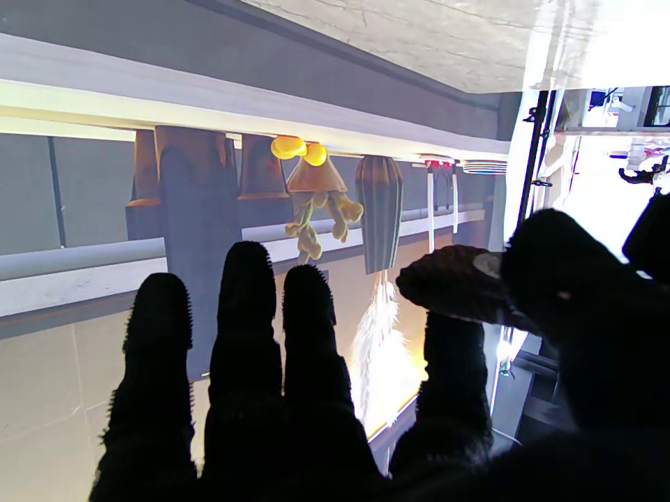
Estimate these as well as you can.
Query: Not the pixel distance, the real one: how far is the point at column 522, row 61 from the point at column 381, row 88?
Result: 8.1 in.
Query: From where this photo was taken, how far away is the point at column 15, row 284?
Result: 10.4 in.
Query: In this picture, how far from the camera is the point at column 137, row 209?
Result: 13.0 in.
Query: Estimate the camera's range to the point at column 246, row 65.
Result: 16.0 in.
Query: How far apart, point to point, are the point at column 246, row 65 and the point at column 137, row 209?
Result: 7.8 in.
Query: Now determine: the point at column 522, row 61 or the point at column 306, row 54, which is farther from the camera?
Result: The point at column 522, row 61.
